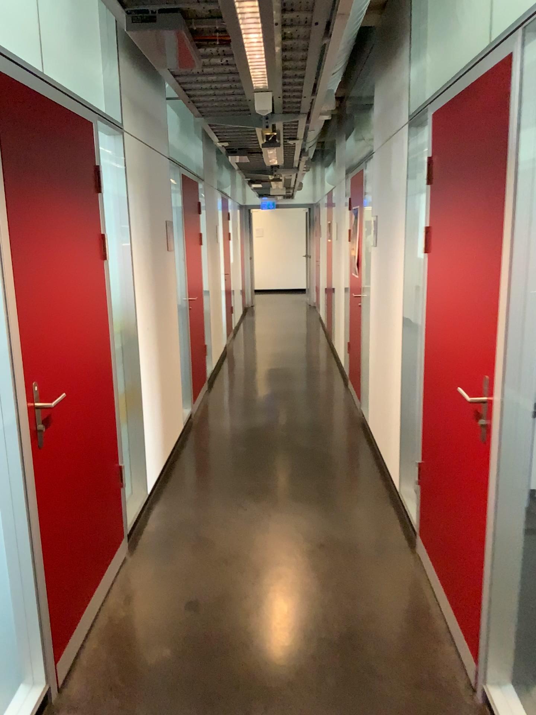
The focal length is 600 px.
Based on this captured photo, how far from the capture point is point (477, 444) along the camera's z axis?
2115mm

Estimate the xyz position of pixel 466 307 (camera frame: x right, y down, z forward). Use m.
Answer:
(0.73, -0.16, 2.19)

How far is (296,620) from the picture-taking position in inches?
99.3

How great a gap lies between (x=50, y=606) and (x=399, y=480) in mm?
2109

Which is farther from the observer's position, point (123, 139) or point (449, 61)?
point (123, 139)

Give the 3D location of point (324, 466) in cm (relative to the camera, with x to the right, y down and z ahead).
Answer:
(40, 81, 414)

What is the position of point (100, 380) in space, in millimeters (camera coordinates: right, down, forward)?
(-759, 138, 2719)

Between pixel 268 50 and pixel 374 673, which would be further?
pixel 268 50

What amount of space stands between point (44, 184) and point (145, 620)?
181cm

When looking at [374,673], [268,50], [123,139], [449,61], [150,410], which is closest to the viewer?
[374,673]

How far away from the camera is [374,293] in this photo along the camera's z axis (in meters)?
4.48

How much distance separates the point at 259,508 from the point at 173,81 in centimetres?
239

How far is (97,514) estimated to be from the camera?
267cm

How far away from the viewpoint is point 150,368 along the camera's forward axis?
3.65 m

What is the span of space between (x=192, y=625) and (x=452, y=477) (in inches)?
48.7

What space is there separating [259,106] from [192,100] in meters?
0.39

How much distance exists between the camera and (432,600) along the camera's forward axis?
101 inches

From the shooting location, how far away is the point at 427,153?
9.06 ft

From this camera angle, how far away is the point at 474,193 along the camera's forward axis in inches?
80.5

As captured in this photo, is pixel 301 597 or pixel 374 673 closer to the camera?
pixel 374 673

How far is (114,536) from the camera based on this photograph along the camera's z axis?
291 cm

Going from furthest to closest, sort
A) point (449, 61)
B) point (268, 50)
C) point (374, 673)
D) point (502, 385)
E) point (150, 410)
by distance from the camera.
point (150, 410) > point (449, 61) > point (268, 50) > point (374, 673) > point (502, 385)

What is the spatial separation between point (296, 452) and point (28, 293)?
2845mm
